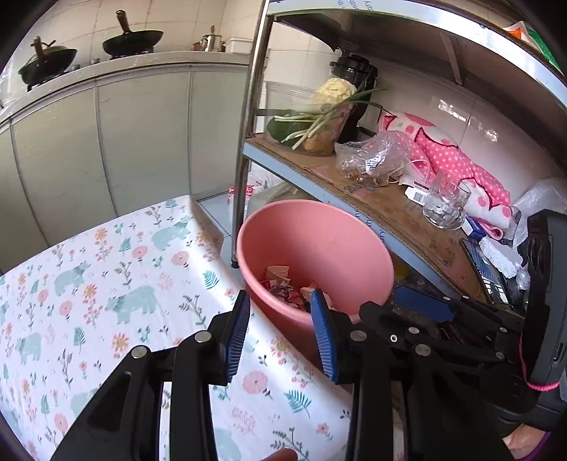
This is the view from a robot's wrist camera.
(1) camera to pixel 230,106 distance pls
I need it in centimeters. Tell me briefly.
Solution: About 86.2cm.
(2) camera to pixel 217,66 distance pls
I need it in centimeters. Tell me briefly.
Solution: About 68.0cm.
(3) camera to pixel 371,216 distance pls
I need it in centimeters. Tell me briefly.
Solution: About 34.2cm.
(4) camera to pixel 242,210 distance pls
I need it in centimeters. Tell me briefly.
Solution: About 67.9cm.
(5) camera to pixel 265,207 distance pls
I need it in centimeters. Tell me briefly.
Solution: About 33.2cm.
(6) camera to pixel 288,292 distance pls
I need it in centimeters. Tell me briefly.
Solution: About 36.4cm.
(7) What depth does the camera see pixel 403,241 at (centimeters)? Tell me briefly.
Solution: Somewhere near 31.2cm.
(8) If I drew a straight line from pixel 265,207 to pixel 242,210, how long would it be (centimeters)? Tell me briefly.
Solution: Estimated: 36.4cm.
